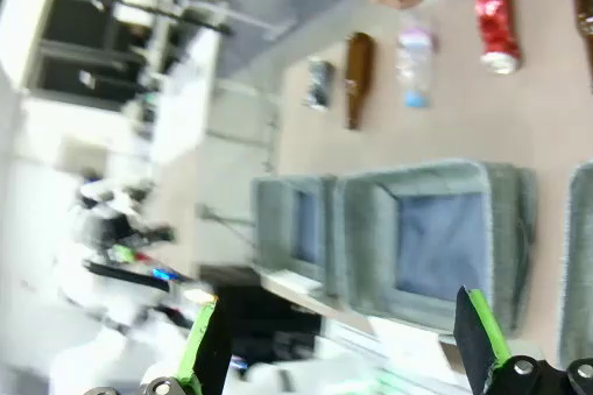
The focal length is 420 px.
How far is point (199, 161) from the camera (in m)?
1.868
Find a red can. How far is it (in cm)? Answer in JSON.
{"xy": [495, 28], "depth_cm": 51.9}
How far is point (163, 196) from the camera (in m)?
2.270
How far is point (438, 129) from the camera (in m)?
0.654
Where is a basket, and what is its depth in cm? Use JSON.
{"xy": [588, 259], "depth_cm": 38.9}
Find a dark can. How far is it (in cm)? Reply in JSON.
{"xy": [317, 84], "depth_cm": 91.6}
